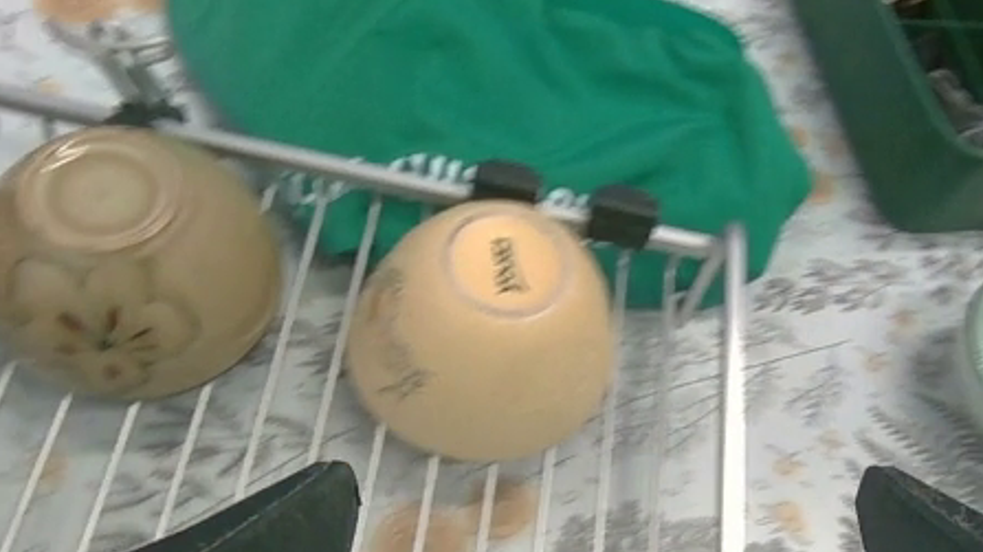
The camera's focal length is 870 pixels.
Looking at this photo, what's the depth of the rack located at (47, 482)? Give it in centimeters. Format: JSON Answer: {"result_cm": 35.1}
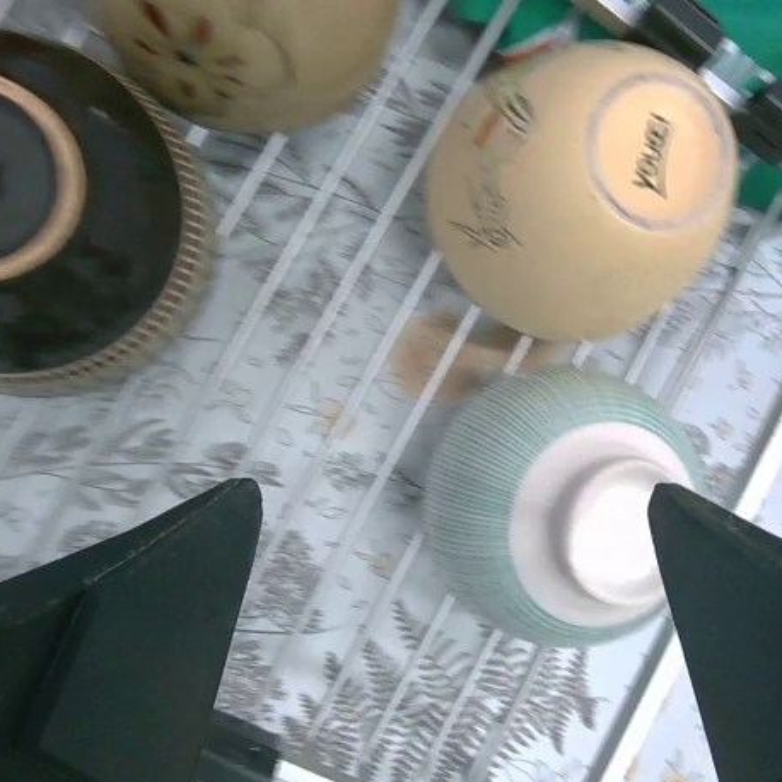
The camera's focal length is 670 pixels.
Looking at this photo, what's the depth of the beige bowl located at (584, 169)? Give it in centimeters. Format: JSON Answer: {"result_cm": 20.2}
